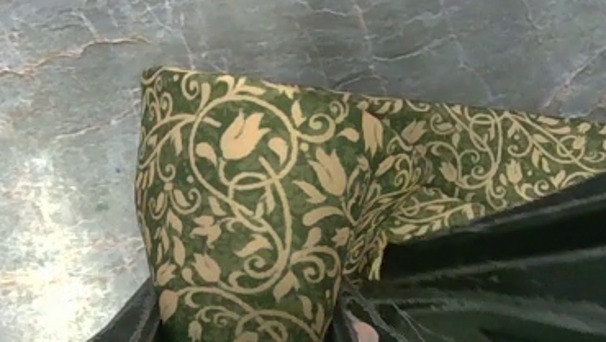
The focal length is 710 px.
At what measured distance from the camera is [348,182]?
109mm

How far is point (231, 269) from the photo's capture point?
103 millimetres

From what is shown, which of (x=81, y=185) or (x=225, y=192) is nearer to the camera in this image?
(x=225, y=192)

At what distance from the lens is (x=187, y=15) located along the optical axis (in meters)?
0.18

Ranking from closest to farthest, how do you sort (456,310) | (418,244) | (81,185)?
(456,310) < (418,244) < (81,185)

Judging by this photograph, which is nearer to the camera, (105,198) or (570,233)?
(570,233)

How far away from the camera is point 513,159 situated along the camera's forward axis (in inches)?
7.37

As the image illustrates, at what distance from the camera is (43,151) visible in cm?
17.9

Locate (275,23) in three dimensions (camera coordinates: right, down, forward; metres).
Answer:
(-0.007, -0.038, 0.186)

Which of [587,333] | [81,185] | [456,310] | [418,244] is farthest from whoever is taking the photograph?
[81,185]

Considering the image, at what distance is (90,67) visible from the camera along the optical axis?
0.18 metres

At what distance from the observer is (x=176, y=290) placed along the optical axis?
10.7 centimetres

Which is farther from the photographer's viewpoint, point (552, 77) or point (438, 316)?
point (552, 77)

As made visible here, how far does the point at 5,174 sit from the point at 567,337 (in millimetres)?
138

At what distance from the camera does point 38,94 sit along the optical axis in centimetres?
17.9

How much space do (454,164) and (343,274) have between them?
3.13 inches

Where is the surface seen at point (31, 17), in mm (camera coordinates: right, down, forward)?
(-70, -39, 178)

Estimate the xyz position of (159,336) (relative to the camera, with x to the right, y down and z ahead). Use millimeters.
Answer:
(-22, 26, 108)

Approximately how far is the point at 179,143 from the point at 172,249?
0.02 m

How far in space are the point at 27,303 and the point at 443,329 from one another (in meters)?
0.11

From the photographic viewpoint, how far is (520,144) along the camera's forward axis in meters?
0.19
